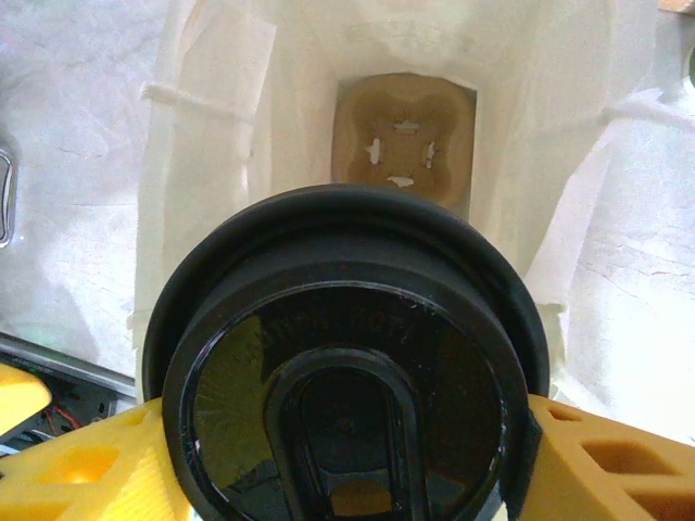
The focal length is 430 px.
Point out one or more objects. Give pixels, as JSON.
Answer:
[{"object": "brown moulded cardboard tray", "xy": [404, 141]}]

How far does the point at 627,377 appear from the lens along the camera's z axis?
36.5 cm

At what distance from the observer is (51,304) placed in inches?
17.74

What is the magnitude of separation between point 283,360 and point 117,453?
30mm

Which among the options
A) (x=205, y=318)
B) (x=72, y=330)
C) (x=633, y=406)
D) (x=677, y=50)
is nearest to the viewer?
(x=205, y=318)

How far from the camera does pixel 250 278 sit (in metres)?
0.07

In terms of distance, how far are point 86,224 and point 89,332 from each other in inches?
4.50

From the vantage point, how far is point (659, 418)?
14.33 inches

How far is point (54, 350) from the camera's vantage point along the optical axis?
18.08 inches

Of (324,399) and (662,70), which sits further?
(662,70)

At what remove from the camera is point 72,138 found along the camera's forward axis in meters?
0.42

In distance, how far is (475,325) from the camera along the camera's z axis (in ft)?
0.24

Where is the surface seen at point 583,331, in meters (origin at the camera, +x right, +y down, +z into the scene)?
(0.209, 0.060, 0.366)

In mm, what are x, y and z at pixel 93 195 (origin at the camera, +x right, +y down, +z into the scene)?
(-251, -67, 428)

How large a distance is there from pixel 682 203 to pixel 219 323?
40.4cm

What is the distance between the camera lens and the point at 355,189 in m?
0.08

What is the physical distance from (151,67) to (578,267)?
429 mm

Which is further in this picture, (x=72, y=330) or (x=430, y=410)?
(x=72, y=330)
